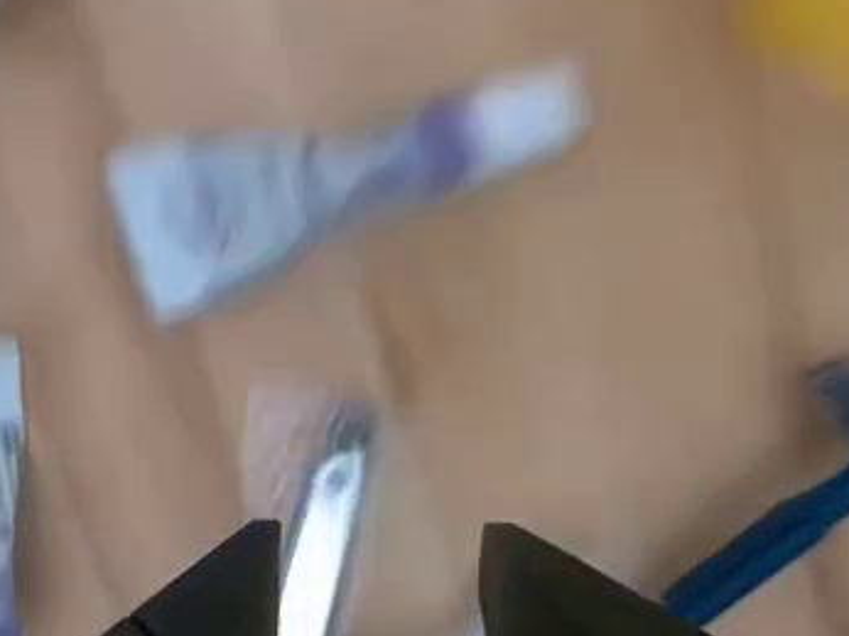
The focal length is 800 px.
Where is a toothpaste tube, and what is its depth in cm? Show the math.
Pixel: (231, 200)
Edges: (126, 242), (582, 90)
Span in pixels = √((582 - 126)² + (242 - 90)²) = 481 px
True span ≈ 10.7 cm
Distance = focal length · true span / span in pixels = 800 · 10.7 / 481 = 17.8 cm
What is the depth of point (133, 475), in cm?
20.7
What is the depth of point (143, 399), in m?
0.201
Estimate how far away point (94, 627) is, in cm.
22.0
